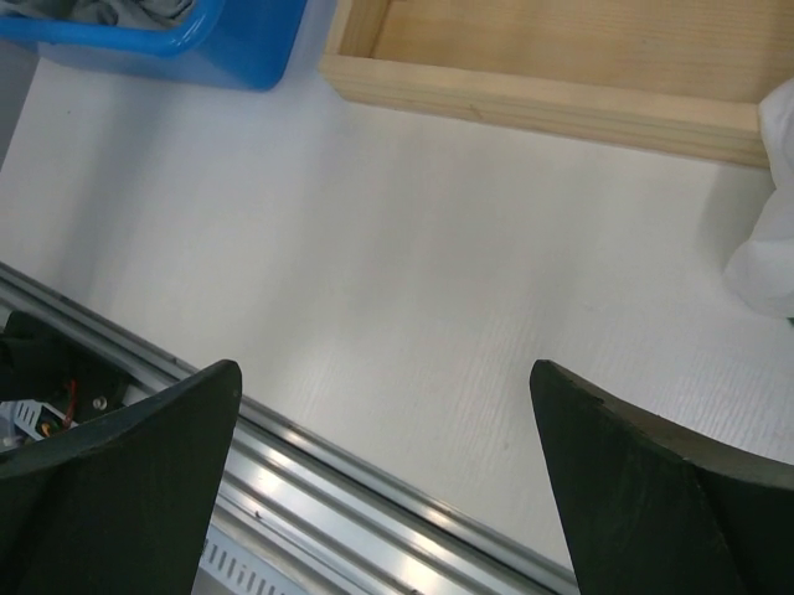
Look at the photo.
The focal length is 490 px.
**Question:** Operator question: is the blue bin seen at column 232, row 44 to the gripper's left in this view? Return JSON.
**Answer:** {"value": true}

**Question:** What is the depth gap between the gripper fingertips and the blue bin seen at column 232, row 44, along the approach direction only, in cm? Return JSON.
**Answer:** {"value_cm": 32.7}

